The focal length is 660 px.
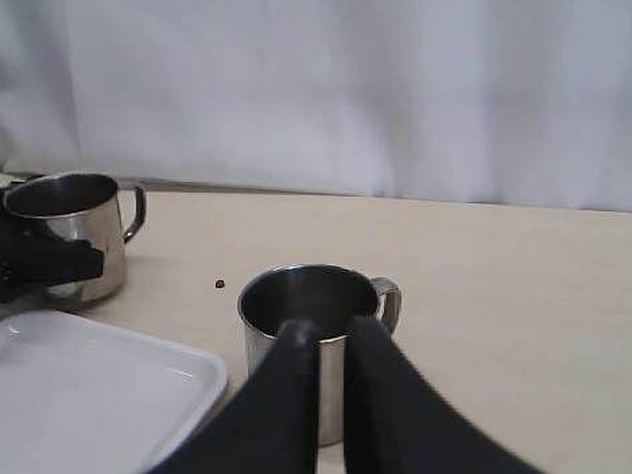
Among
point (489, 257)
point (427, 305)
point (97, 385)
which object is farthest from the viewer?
point (489, 257)

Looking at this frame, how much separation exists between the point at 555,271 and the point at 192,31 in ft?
1.36

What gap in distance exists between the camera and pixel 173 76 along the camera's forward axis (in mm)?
685

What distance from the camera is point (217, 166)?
0.73 meters

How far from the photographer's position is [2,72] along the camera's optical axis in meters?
0.71

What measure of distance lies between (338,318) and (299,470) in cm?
37.3

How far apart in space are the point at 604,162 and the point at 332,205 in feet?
0.91

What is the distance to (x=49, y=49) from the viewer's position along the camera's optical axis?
2.262ft

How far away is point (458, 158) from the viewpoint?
2.272 feet

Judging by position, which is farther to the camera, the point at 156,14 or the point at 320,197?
the point at 320,197

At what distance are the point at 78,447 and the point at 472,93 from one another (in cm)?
47.0

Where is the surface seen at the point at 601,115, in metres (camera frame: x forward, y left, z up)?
(0.645, -0.276, 0.118)

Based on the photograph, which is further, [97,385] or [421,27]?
[421,27]

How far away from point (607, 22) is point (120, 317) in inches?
19.50

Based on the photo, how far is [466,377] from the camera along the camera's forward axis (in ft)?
1.51

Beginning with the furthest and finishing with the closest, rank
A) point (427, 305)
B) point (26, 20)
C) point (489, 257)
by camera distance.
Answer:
point (26, 20) → point (489, 257) → point (427, 305)

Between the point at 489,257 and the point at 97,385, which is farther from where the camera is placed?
the point at 489,257

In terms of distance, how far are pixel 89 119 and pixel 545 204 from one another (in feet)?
1.63

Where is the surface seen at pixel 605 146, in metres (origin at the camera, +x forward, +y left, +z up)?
(0.661, -0.286, 0.090)

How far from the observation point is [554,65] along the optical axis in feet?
2.06

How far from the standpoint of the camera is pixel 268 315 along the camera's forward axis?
43.3 centimetres

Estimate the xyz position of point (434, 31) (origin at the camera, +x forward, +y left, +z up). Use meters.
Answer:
(0.626, -0.112, 0.195)

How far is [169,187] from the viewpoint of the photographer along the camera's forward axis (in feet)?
2.51
